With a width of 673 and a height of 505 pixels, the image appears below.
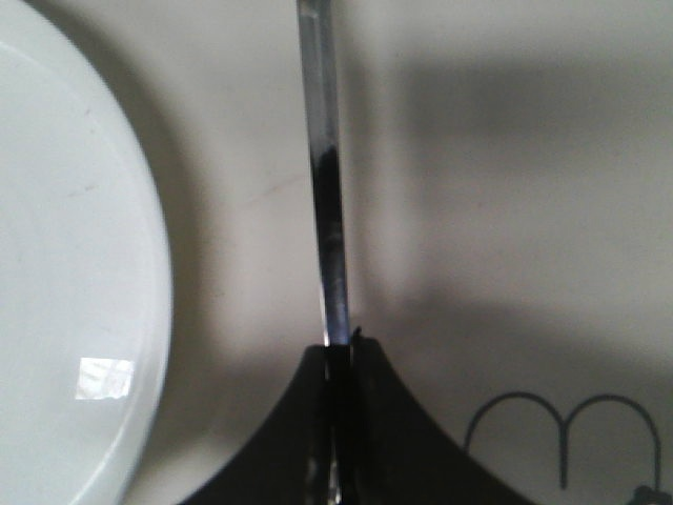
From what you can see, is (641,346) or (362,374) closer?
(362,374)

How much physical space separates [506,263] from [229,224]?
0.245 ft

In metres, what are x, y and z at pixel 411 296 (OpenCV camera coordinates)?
(0.021, 0.015, 0.137)

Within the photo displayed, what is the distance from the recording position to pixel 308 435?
0.078 m

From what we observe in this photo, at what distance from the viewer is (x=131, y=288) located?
13.9cm

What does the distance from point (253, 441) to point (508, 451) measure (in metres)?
0.083

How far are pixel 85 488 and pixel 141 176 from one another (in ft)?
0.278

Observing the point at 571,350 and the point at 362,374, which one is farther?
the point at 571,350

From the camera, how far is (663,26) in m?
0.135

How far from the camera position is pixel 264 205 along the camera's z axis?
142mm

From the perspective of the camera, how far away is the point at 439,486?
64mm

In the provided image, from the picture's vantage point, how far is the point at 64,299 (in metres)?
0.144

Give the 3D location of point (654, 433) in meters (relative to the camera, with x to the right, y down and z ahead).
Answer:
(0.080, 0.048, 0.130)

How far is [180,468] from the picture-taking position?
141mm

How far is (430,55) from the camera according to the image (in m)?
0.140

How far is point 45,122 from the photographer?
0.147 metres

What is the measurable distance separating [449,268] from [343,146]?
43mm

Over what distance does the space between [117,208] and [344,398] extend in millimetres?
82

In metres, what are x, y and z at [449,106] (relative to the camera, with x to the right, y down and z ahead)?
(0.031, -0.036, 0.139)

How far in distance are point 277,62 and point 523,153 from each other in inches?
2.78
